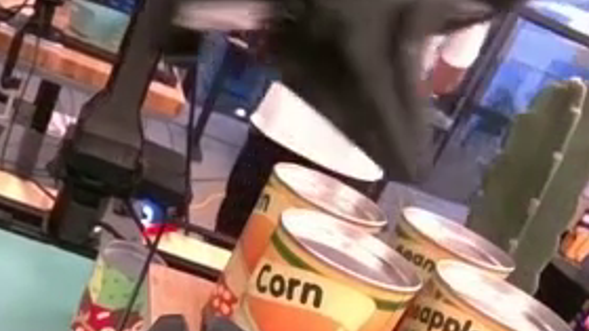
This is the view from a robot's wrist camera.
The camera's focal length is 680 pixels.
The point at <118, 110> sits 26.3 in from the camera.
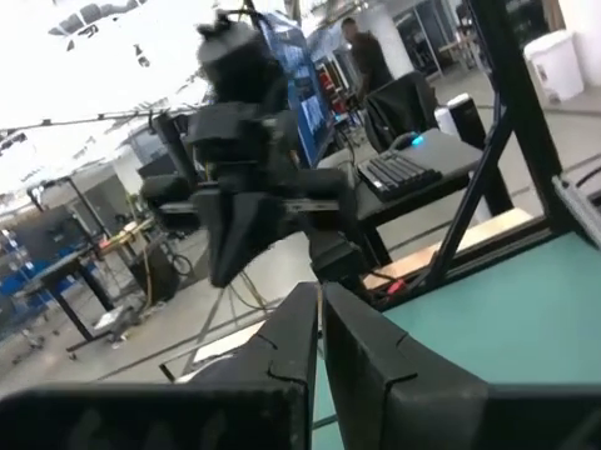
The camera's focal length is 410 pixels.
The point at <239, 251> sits 12.5 in from the camera.
